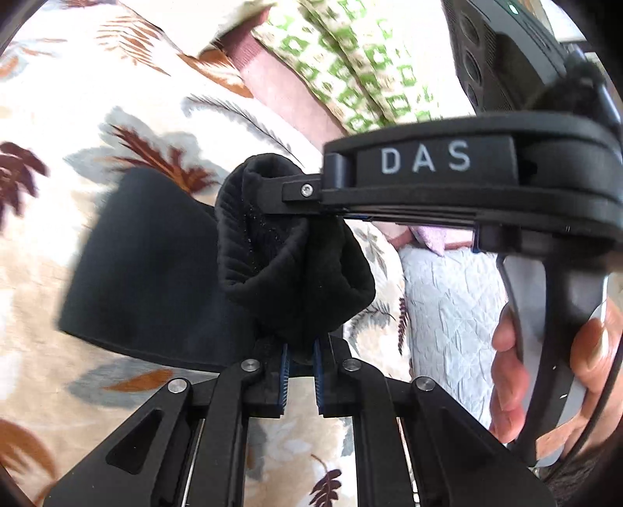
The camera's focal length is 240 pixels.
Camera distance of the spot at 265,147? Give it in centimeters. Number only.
33
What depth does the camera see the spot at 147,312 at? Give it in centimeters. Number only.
11
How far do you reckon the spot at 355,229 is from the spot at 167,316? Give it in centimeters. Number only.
45
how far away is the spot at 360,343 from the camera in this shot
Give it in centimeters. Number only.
35
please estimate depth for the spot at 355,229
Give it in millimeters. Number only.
513
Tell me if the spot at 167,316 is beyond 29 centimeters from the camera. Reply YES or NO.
NO.
